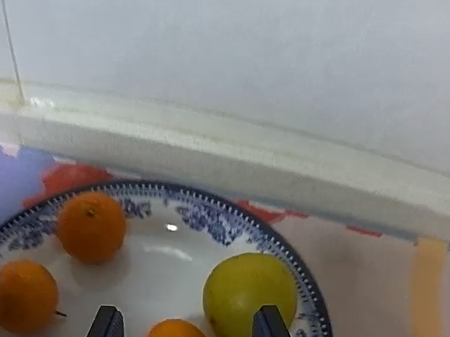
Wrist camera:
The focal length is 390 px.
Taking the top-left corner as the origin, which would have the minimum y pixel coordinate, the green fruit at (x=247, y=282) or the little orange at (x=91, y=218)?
The little orange.
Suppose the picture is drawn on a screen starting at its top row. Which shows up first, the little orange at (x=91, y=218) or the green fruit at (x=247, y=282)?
The little orange.
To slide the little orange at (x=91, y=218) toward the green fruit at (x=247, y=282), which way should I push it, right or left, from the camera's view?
Right.
